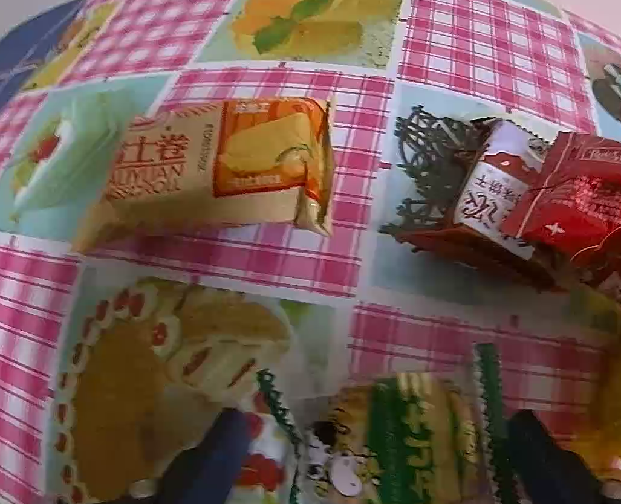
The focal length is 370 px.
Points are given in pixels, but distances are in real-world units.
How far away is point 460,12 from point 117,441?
11.94 inches

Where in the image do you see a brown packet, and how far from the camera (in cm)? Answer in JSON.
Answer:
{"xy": [472, 214], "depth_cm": 11.7}

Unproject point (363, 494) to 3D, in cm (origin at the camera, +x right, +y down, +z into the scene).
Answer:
(1.2, 6.5, 8.5)

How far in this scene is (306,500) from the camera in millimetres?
103

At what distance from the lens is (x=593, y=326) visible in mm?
121

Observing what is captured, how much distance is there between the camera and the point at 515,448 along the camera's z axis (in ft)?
0.280

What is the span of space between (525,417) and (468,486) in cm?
2.7

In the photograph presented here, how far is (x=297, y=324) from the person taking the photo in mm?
129

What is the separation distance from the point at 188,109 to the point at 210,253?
5.7cm

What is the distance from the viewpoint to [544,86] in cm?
17.7

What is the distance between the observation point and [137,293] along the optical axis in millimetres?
139

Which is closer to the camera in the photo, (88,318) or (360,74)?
(88,318)

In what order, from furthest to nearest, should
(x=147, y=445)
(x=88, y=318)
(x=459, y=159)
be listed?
(x=459, y=159), (x=88, y=318), (x=147, y=445)

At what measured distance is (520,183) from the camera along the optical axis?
12.2cm

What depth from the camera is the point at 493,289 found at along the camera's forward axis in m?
0.130

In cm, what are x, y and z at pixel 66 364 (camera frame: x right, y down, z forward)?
(-10.6, 4.1, 12.8)

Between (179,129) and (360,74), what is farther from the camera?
(360,74)

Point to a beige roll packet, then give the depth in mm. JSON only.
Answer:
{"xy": [220, 170], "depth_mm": 117}

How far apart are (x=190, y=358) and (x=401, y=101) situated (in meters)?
0.150

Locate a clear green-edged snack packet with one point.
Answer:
(401, 461)
